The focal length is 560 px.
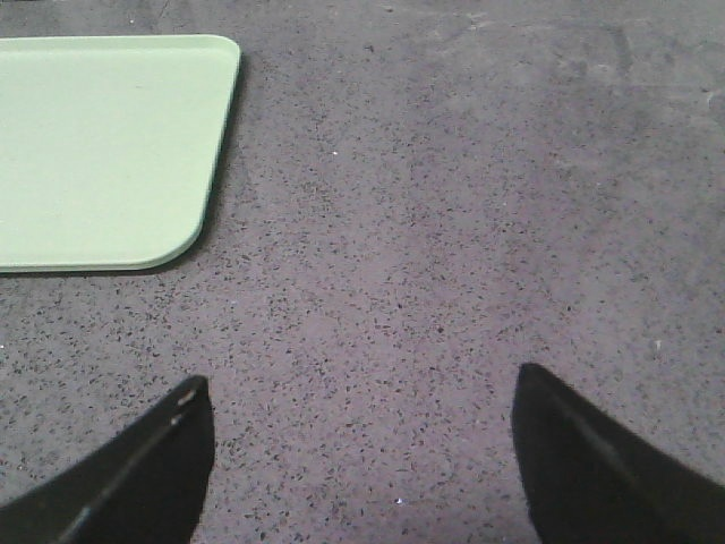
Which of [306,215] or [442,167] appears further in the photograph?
[442,167]

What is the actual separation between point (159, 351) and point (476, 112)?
11.46 inches

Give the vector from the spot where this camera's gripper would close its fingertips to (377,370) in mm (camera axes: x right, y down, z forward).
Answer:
(7, 25, 171)

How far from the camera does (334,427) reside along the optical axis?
268 millimetres

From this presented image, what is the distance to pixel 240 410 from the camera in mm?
275

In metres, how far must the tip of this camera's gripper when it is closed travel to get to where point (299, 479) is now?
0.15

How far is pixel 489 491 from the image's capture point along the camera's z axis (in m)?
0.25

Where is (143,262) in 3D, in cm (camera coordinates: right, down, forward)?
(-12.4, 0.2, 32.2)

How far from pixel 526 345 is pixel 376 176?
0.16 m

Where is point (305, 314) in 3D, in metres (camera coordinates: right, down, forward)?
(-0.030, 0.031, 0.312)

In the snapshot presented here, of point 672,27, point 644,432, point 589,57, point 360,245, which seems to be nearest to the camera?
point 644,432

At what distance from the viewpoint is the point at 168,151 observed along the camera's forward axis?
15.90 inches

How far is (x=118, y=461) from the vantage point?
0.08m

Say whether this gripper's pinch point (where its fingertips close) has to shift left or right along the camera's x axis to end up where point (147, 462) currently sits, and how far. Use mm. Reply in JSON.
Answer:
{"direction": "left", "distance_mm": 34}

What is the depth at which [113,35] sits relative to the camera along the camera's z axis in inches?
20.65

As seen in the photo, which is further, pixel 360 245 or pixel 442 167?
pixel 442 167

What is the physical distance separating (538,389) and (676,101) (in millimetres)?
428

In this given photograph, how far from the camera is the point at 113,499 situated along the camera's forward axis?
7.2 cm

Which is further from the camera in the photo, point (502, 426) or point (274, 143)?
point (274, 143)

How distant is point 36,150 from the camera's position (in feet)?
1.32

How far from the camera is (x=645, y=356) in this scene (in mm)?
291

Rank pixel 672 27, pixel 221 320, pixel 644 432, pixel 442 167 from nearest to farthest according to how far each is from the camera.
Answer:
1. pixel 644 432
2. pixel 221 320
3. pixel 442 167
4. pixel 672 27

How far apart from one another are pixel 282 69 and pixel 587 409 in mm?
444

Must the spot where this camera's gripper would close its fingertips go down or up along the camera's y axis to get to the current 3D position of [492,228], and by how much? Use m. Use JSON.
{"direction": "up", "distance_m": 0.051}

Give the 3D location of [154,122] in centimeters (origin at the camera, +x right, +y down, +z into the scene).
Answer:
(-15.5, -10.3, 42.7)

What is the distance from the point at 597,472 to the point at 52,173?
40.3 cm

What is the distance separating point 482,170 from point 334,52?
19.6cm
